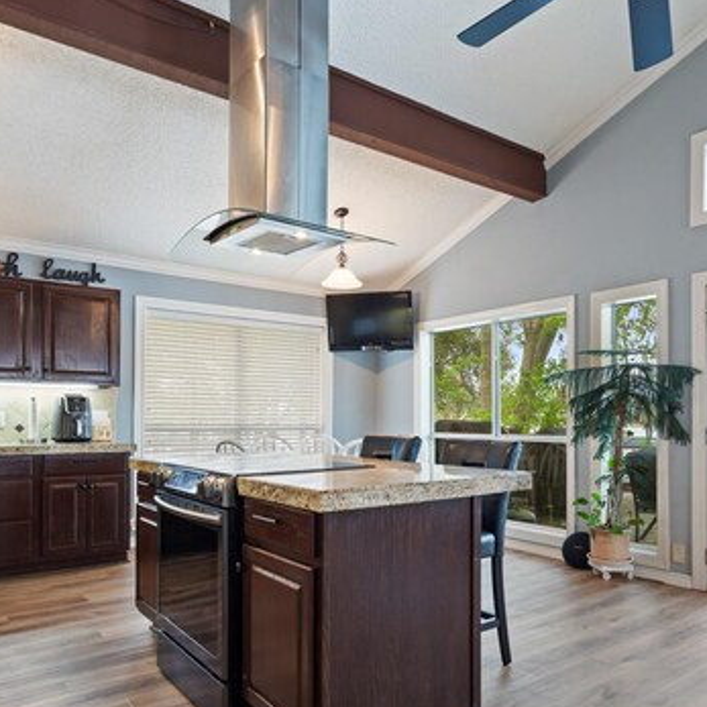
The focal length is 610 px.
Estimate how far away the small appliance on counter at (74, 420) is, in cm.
471.5
